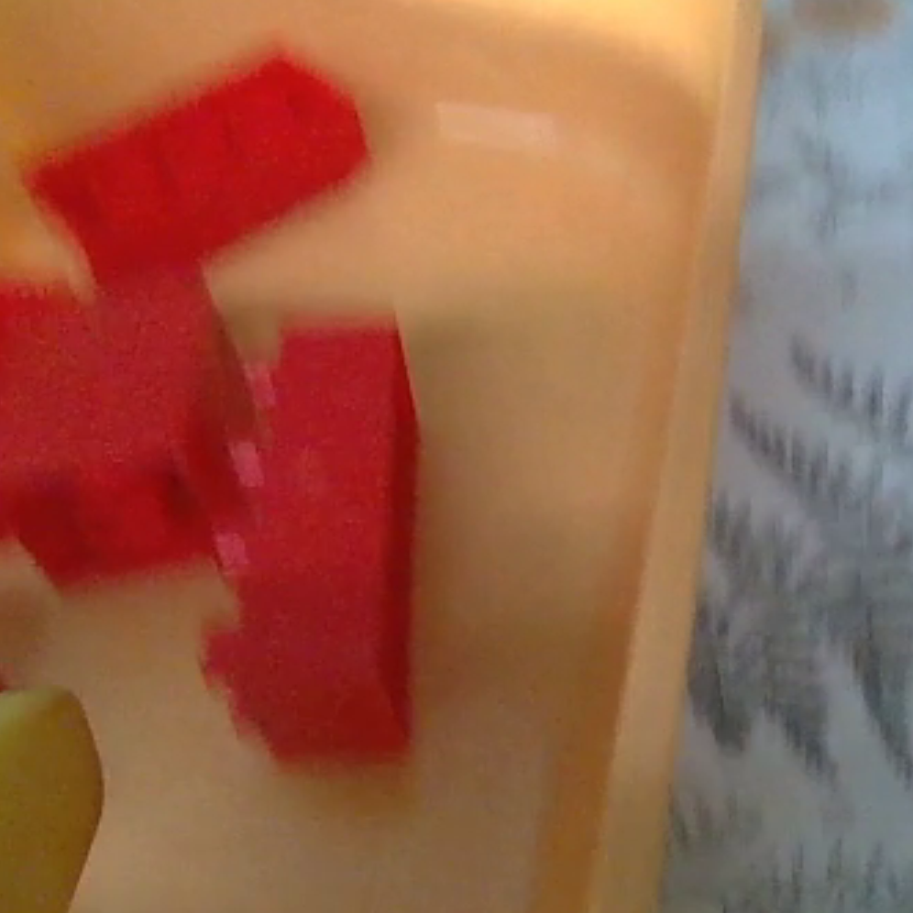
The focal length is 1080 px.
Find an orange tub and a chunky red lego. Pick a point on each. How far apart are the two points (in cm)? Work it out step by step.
Orange tub: pixel (543, 31), depth ≈ 23.2 cm
Chunky red lego: pixel (171, 188), depth ≈ 21.6 cm
Difference across the image ≈ 8.2 cm
Depth difference = 23.2 - 21.6 = 1.6 cm
Total distance = √(difference across the image² + depth difference²) = √(8.2² + 1.6²) = 8.4 cm
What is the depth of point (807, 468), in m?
0.20
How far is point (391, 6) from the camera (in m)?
0.24
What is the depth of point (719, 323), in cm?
13.4
